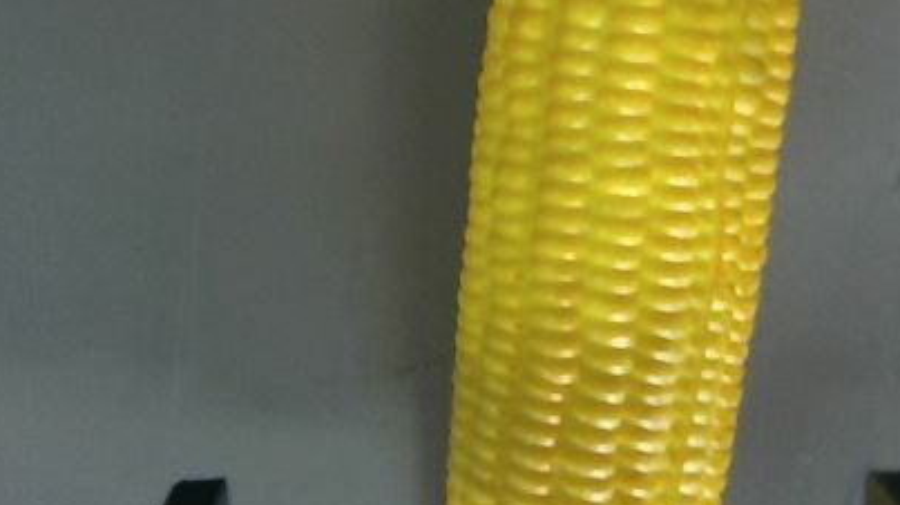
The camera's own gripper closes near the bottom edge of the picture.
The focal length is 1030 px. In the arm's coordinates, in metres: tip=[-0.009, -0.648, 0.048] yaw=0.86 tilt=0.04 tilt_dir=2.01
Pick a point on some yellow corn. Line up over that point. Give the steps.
Yellow corn: pixel (637, 68)
Where the gripper would land: (537, 499)
Offset right in the image ≈ 0.015 m
Offset up in the image ≈ 0.067 m
Image right, in the arm's axes = (cos(yaw), sin(yaw)) = (cos(0.86), sin(0.86)) = (0.652, 0.758)
Image up, in the arm's axes = (-sin(yaw), cos(yaw)) = (-0.758, 0.652)
Move = offset right × image right + offset up × image up = 0.015 × (0.652, 0.758) + 0.067 × (-0.758, 0.652) = (-0.041, 0.055) m
New position = tip + move = (-0.009, -0.648) + (-0.041, 0.055) = (-0.050, -0.593) m
Distance to move = √((-0.041)² + 0.055²) = 0.069 m
Lined up before the move (within 0.02 m)? 0.069 ≥ 0.02, so no
